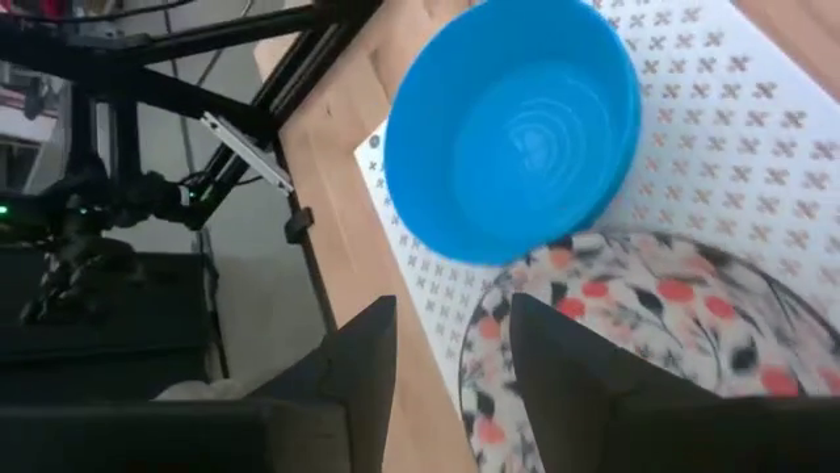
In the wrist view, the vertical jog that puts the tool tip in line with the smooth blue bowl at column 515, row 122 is 0.034 metres up.
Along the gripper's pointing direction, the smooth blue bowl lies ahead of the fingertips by 0.135 metres.
